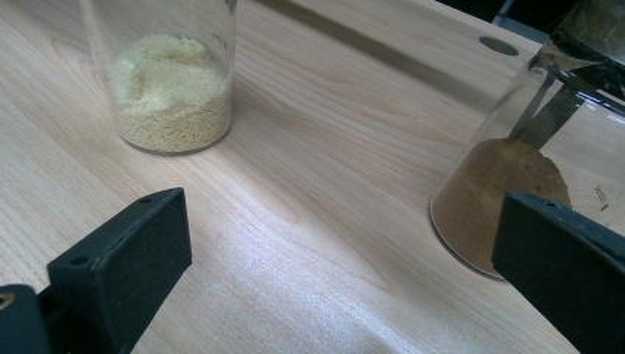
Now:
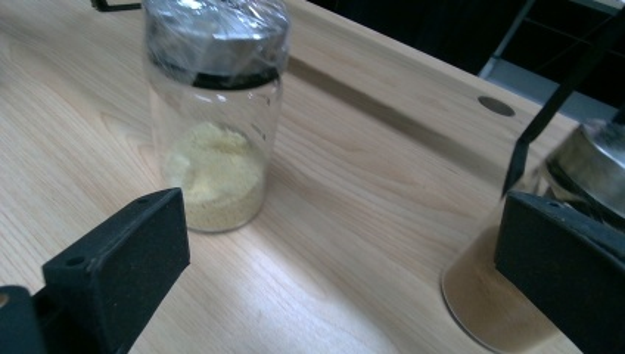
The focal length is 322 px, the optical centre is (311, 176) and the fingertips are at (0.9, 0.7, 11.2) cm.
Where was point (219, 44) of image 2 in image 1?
out of view
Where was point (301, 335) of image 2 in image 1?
[266, 256]
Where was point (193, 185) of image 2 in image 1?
[143, 95]
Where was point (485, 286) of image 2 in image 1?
[477, 201]
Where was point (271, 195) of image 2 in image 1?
[241, 120]
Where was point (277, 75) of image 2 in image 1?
out of view
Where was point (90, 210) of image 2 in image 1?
[29, 130]
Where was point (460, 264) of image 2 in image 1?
[448, 188]
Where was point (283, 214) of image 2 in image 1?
[254, 139]
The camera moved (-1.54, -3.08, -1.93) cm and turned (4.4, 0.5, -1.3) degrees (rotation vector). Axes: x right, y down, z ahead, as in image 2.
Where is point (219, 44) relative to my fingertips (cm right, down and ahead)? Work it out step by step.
In image 1: out of view, so can't triangulate
Depth ~ 10.7 cm
Right of the camera = (x - centre x) * depth / focal length = (219 - 311) * 10.7 / 322 = -3.1 cm
Down from the camera = (y - centre y) * depth / focal length = (44 - 176) * 10.7 / 322 = -4.4 cm
From the fingertips = (right, down, depth) - fingertips = (-3.1, -4.4, 10.7) - (0.9, 0.7, 11.2) = (-4.0, -5.1, -0.5) cm
Would closing now pinch that exact spot? no
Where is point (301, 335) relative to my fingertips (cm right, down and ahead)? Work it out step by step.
In image 1: (266, 256)
Lens distortion: small
Corrected for the turn = (266, 256) rotated by (-4.4, -0.5, 1.3) degrees = (260, 282)
Shift in y = 282 - 335 = -53 px
Pixels from centre = 282 - 176 = 106 px
Depth = (focal length * move down - pixels from centre * move ahead) / shift = (322 * (-3.08) - 106 * (-1.93)) / (-53) = (-991.76 - (-204.58)) / (-53) = -787.18 / (-53) = 14.9 cm
Right of the camera = (x - centre x) * depth / focal length = (301 - 311) * 14.9 / 322 = -0.5 cm
Down from the camera = (y - centre y) * depth / focal length = (335 - 176) * 14.9 / 322 = 7.4 cm
From the fingertips = (right, down, depth) - fingertips = (-0.5, 7.4, 14.9) - (0.9, 0.7, 11.2) = (-1.4, 6.7, 3.7) cm
Would closing now pinch that exact spot? no
